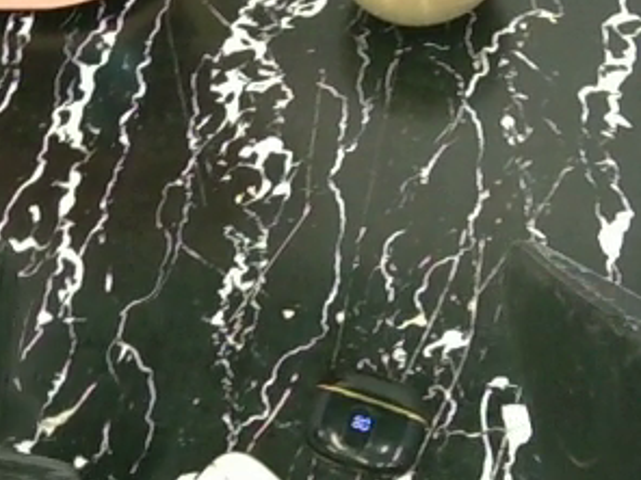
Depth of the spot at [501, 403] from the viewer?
around 16.1 inches
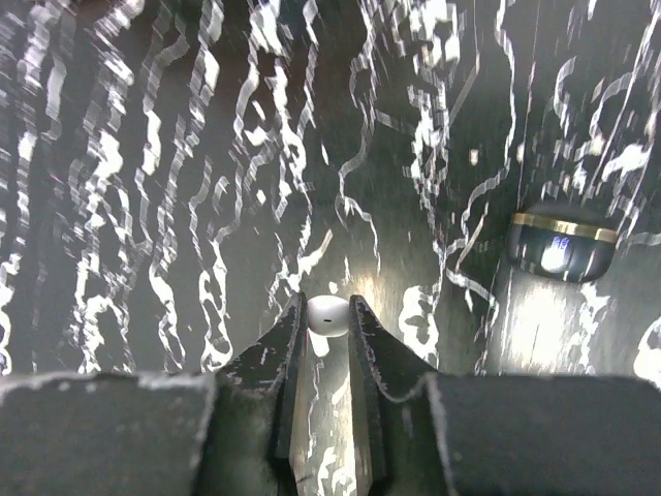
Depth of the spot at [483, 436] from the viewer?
around 1.2 inches
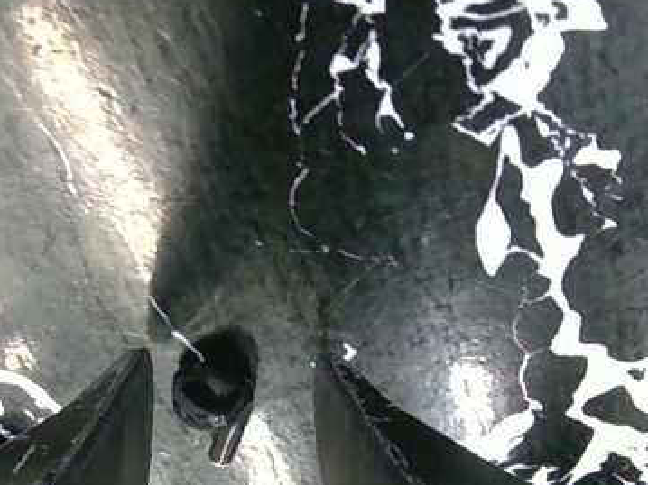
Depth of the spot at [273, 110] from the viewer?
around 5.1 inches
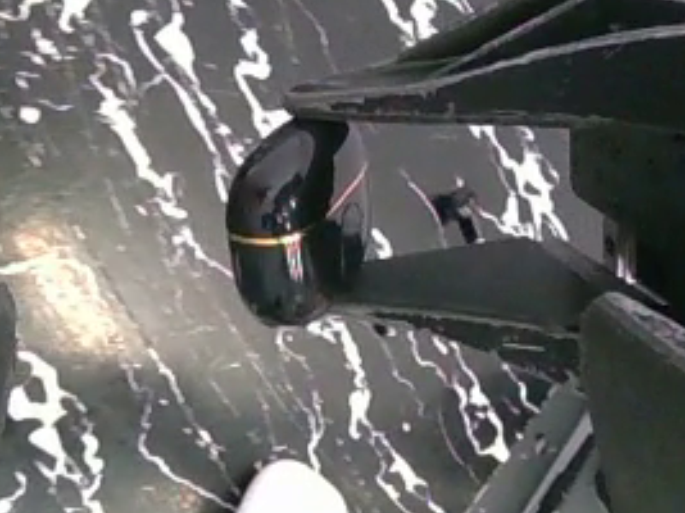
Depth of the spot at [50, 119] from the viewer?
around 14.7 inches
